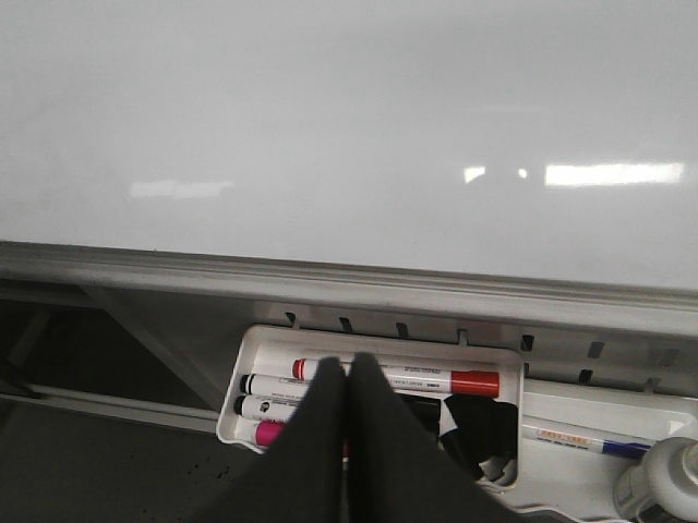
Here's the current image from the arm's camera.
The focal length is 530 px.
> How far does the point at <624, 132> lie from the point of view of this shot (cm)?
19.7
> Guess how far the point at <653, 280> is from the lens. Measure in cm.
20.3
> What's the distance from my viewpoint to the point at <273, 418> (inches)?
14.3
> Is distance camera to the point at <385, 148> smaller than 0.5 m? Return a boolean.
True
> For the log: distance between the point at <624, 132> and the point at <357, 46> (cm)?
10.7
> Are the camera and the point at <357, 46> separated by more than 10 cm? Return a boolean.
True
